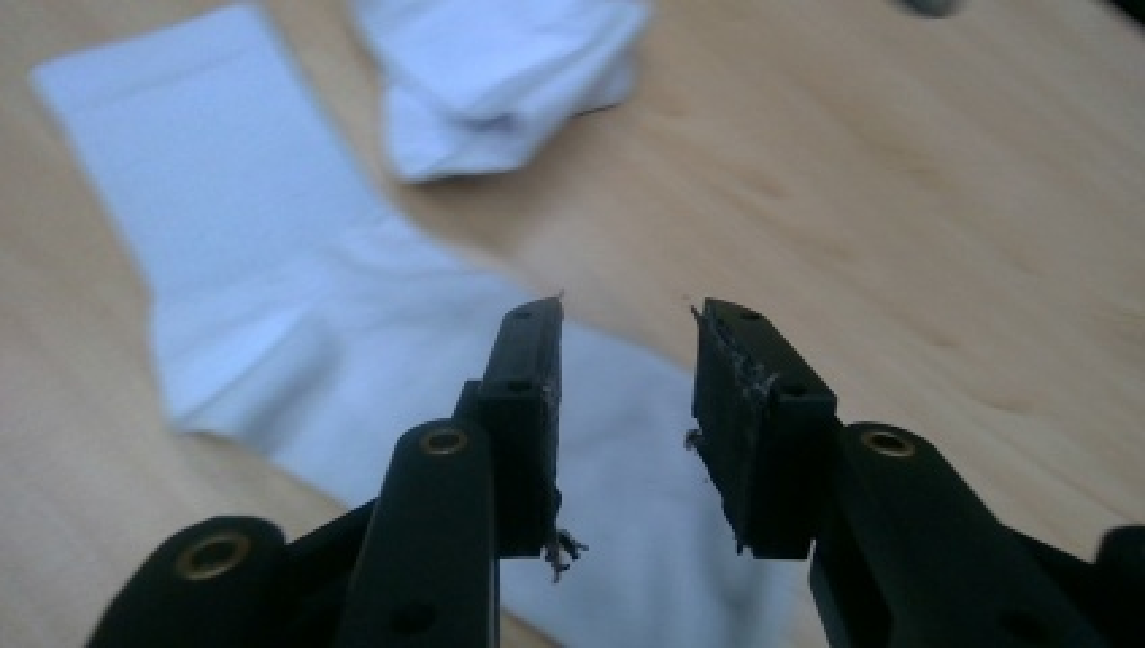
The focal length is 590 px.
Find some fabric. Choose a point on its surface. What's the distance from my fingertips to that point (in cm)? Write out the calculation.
Where the fingertips would meet: at (617, 368), depth: about 11.2 cm
Fabric: at (498, 66), depth: about 22.0 cm
Ahead = object depth - fingertip depth = 22.0 - 11.2 = 10.8 cm
Right of the fingertips: about -3.6 cm
Down from the fingertips: about -10.6 cm
Distance = sqrt(ahead^2 + right^2 + down^2) = sqrt(10.8^2 + (-3.6)^2 + (-10.6)^2) = 15.6 cm
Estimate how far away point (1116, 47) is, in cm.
30.4
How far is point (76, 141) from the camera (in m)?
0.180
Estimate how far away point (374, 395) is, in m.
0.172
